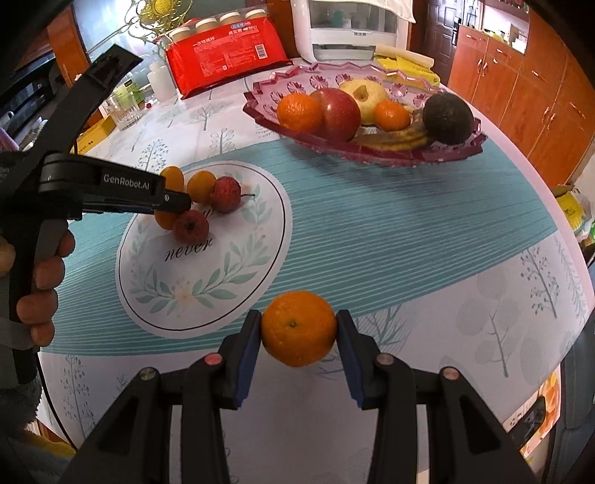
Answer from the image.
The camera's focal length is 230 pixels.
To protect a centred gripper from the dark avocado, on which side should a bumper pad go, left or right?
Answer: Right.
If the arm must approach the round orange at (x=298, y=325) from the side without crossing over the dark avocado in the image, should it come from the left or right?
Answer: Left.
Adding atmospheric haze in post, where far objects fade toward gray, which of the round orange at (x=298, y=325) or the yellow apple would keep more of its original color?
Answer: The round orange.
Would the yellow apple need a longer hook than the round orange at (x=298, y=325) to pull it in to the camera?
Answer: Yes.
